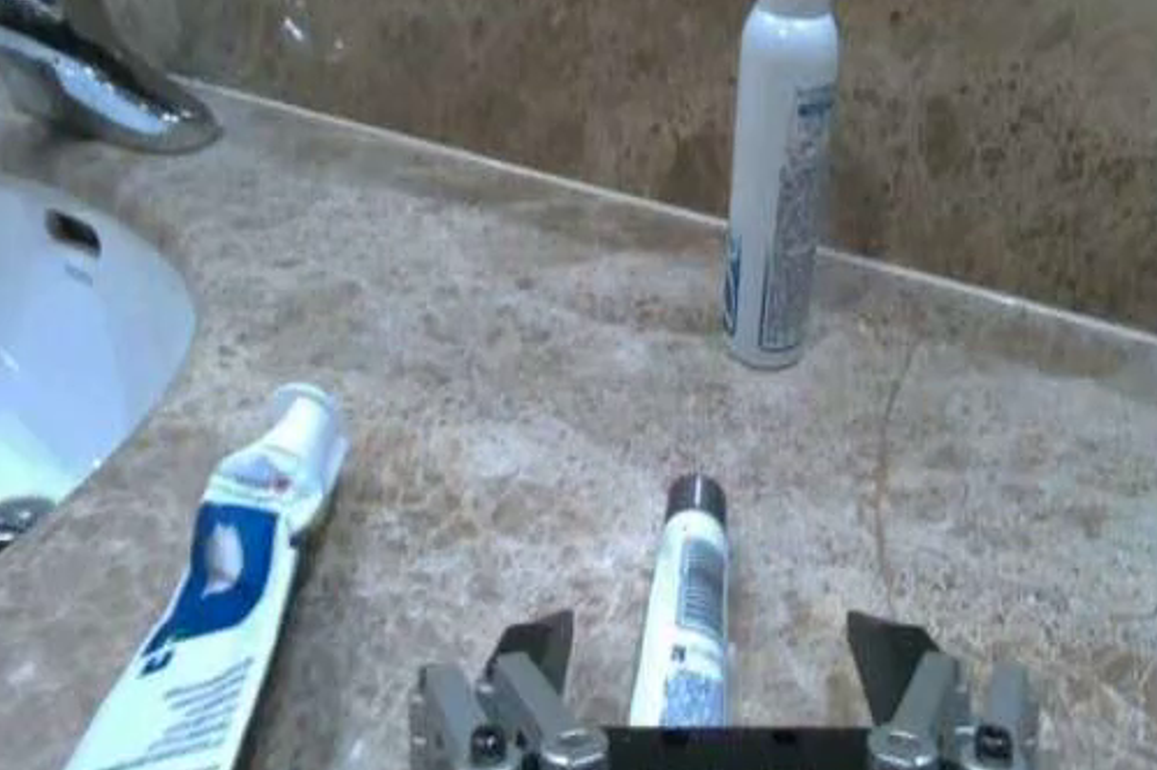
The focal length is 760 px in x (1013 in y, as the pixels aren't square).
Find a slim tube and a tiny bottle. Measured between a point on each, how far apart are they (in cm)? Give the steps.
Slim tube: pixel (685, 604), depth ≈ 21.9 cm
Tiny bottle: pixel (777, 135), depth ≈ 28.6 cm
Offset across the image ≈ 12.5 cm
Depth offset = 28.6 - 21.9 = 6.7 cm
Straight-line distance = √(offset across the image² + depth offset²) = √(12.5² + 6.7²) = 14.2 cm
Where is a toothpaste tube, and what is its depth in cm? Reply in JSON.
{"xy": [170, 699], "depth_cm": 18.9}
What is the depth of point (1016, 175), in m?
0.352
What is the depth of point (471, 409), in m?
0.303
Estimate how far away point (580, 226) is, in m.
0.412
